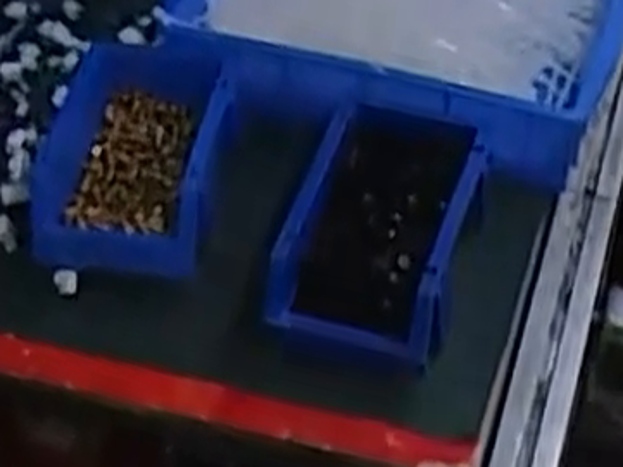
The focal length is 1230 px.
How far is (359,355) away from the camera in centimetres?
70.8

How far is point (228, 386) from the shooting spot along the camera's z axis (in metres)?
0.74

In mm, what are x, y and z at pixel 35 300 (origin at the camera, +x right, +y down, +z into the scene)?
(-173, 42, 785)

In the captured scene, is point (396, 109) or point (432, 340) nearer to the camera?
point (432, 340)

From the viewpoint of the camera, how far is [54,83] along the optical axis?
0.86m

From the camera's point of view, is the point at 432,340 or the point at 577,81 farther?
the point at 577,81

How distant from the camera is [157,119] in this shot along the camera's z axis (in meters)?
0.82

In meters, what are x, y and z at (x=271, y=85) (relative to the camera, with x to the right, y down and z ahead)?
(-0.025, -0.095, 0.785)

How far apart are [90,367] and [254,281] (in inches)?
4.54

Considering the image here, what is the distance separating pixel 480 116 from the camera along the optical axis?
2.476ft

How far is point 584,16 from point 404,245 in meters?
0.25

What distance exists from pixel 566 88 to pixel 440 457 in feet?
0.92

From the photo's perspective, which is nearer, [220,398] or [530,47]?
[220,398]

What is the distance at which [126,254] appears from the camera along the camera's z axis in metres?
0.77

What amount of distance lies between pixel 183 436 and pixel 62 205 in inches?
6.49

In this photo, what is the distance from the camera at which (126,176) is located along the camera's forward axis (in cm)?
80.8

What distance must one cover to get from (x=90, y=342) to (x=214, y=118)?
16.2 cm

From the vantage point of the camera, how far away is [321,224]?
74.6 cm

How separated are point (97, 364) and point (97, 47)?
243mm

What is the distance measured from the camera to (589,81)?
0.83m

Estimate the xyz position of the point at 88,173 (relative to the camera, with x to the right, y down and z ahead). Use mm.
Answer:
(-145, -40, 813)
